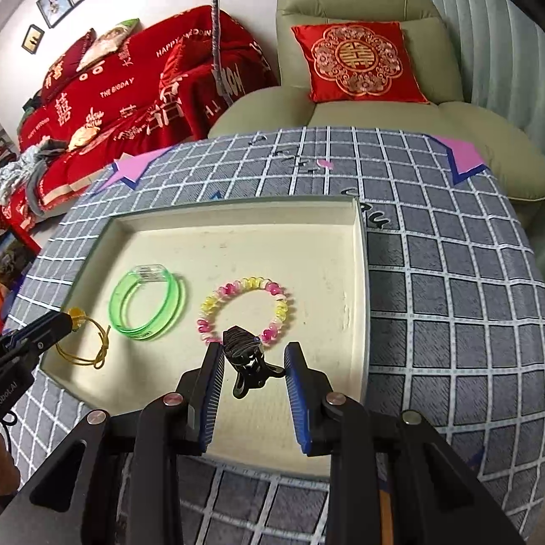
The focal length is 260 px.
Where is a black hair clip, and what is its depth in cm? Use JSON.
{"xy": [244, 351], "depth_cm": 11.2}
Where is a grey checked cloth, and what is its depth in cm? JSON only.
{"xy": [463, 345], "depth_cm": 14.7}
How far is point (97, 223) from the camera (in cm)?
36.4
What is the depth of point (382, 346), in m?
0.17
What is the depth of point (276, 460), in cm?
14.4
